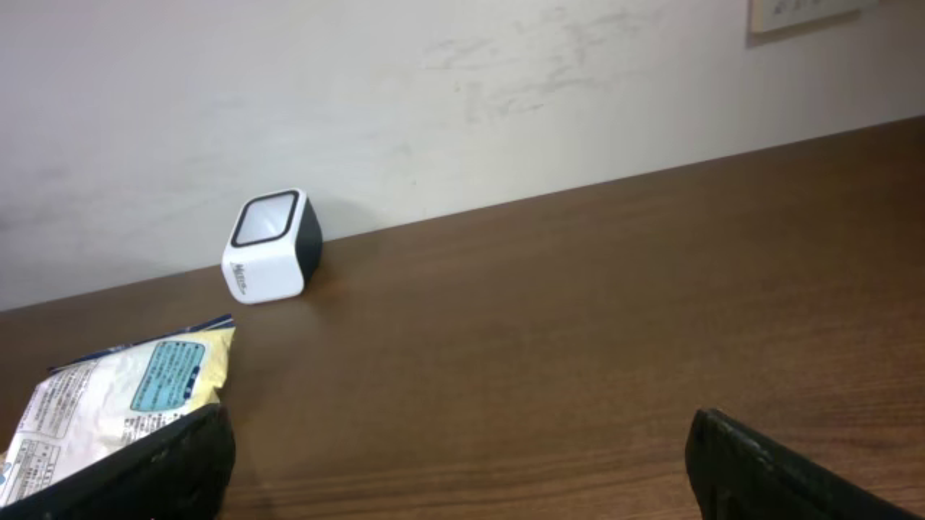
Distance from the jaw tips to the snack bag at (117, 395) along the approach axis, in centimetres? Roughly 18.9 cm
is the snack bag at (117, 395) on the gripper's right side No
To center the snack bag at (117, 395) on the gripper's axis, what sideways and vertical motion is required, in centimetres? 24.6 cm to the left, 15.6 cm down
